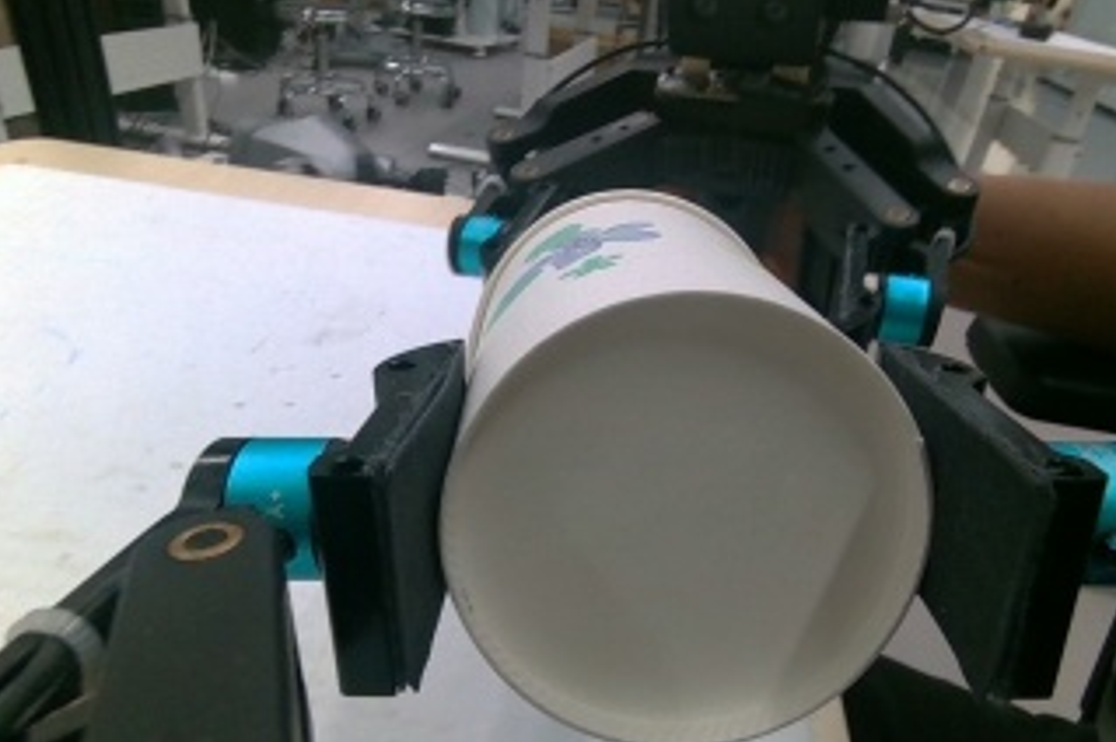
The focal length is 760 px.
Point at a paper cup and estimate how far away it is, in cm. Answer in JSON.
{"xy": [687, 502], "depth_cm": 8.0}
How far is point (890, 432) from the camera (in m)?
0.08
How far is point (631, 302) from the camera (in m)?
0.07
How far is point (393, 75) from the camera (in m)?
3.51
